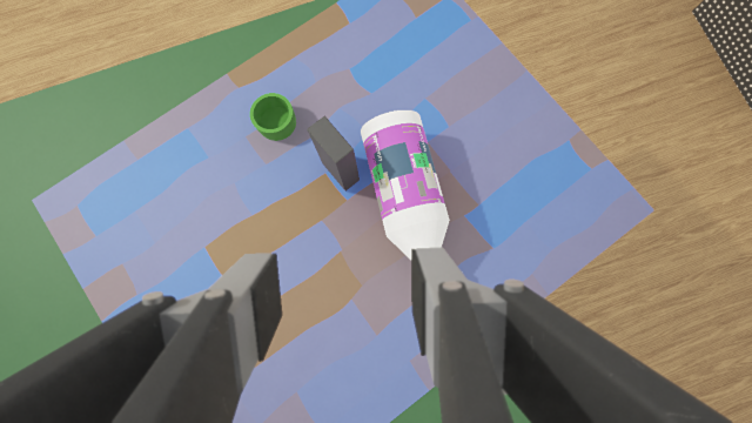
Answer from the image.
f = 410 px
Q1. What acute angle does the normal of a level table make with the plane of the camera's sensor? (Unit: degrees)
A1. 78

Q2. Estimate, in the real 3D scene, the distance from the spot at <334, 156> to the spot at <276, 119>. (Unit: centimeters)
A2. 15.8

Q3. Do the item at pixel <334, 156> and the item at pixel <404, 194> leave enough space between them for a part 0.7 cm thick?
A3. yes

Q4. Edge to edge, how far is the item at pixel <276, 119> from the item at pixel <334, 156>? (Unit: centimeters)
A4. 5.4

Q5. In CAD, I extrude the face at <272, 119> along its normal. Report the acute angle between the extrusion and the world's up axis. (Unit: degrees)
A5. 0

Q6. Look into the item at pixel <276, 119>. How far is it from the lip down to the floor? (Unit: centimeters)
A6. 2.5

